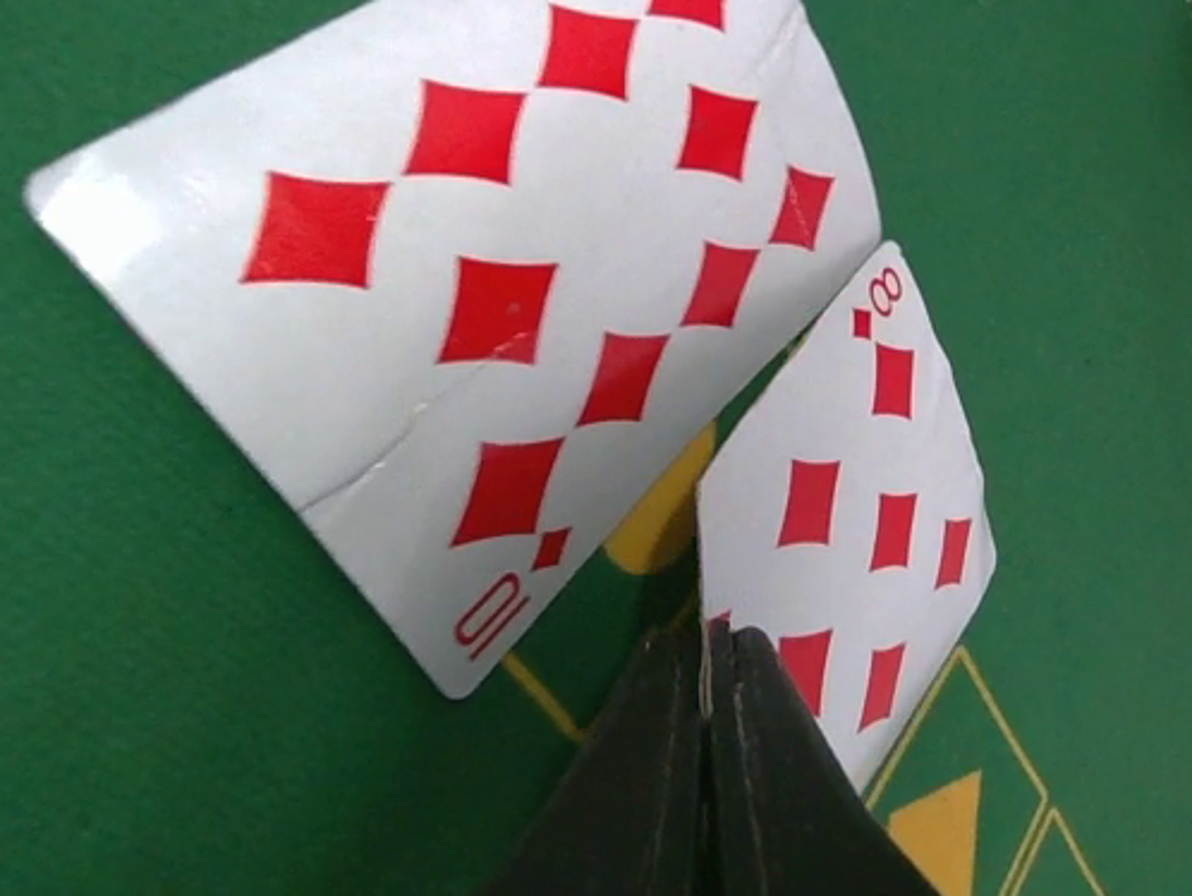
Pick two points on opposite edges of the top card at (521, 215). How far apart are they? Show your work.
Actual span ≈ 5.9 cm
Edge pixels: (348, 14), (703, 426)
Apparent span = √((703 − 348)² + (426 − 14)²) = 544 px
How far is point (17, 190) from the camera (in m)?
0.07
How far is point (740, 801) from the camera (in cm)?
6.7
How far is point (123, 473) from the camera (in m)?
0.07
